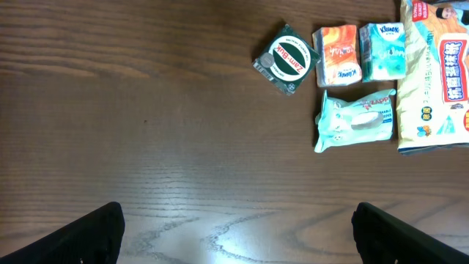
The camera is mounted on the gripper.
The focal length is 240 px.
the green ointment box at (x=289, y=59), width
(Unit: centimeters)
5.9
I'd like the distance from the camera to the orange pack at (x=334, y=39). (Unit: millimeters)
297
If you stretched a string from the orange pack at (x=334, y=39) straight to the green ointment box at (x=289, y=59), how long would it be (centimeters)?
6.3
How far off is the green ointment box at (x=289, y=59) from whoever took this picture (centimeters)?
29.5
